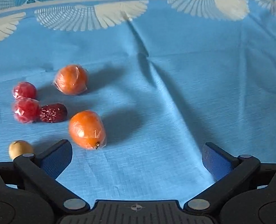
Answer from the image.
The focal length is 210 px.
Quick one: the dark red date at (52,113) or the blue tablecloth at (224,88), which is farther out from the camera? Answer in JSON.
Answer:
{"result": "blue tablecloth"}
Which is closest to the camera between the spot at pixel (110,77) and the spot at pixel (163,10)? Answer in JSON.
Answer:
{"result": "spot at pixel (110,77)"}
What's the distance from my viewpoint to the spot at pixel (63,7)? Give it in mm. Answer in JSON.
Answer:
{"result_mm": 438}
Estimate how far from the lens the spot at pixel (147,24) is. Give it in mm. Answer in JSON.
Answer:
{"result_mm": 383}
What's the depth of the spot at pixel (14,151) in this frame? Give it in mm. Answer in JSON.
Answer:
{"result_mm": 181}
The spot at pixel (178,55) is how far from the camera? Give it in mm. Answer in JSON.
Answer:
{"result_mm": 316}
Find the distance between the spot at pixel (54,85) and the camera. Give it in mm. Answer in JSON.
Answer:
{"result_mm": 266}
